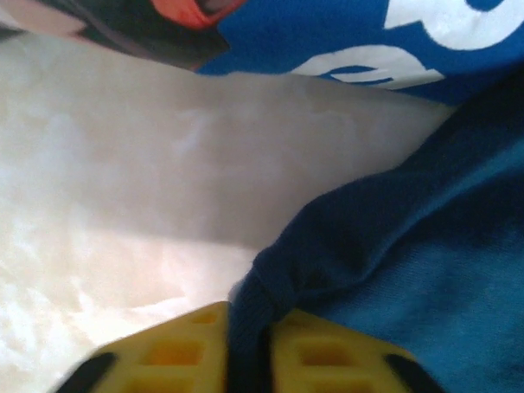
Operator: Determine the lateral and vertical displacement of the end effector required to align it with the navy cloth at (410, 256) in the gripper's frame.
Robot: Right by 4.5 centimeters and up by 1.4 centimeters
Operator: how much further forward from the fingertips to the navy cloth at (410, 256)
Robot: About 1.0 centimeters
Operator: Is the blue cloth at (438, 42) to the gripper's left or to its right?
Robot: Right
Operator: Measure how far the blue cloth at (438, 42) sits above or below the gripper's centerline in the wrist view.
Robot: Up by 7.0 centimeters
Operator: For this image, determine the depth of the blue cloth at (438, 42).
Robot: About 6.6 centimeters
